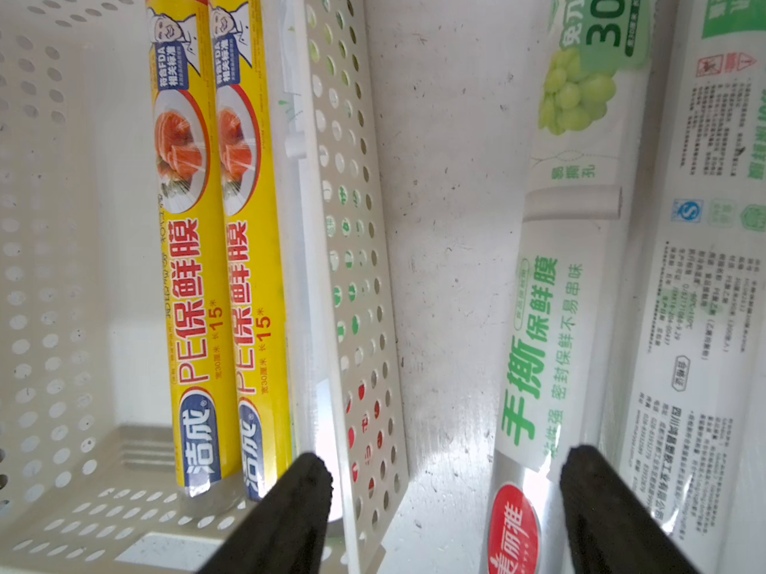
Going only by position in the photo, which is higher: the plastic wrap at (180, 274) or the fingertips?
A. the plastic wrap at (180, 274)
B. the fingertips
A. the plastic wrap at (180, 274)

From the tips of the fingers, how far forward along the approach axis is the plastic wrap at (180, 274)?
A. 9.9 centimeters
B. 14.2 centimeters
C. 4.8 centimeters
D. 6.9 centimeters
B. 14.2 centimeters

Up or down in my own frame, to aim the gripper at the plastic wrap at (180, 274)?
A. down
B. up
A. down

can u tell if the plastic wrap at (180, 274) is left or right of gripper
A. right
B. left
B. left

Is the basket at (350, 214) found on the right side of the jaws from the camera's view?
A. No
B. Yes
A. No

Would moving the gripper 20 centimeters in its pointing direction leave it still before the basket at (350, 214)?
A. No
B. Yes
A. No

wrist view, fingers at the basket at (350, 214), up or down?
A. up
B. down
A. up

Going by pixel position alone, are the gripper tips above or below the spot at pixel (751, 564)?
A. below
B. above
B. above

